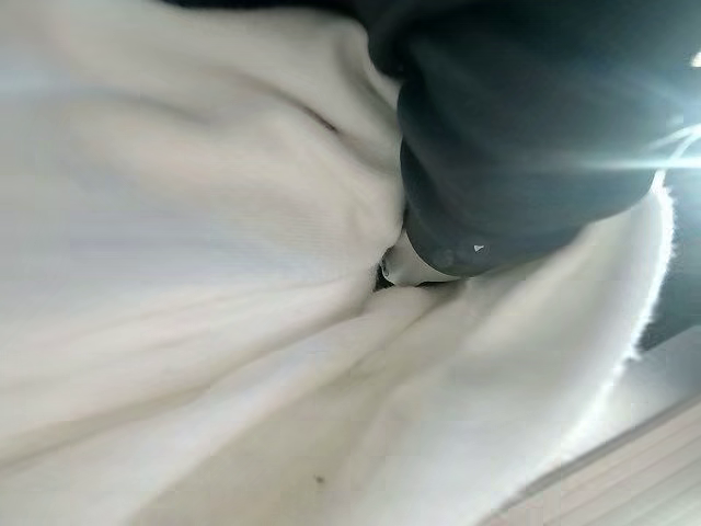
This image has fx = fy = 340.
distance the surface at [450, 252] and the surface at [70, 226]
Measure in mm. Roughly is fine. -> 82 millimeters
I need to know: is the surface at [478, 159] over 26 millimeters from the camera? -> Yes
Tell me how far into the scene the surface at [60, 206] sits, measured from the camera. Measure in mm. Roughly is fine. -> 71 millimeters
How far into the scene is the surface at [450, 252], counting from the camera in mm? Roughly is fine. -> 78 millimeters
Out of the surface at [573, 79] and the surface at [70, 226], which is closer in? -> The surface at [573, 79]
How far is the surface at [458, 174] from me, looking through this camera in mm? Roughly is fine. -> 65 millimeters
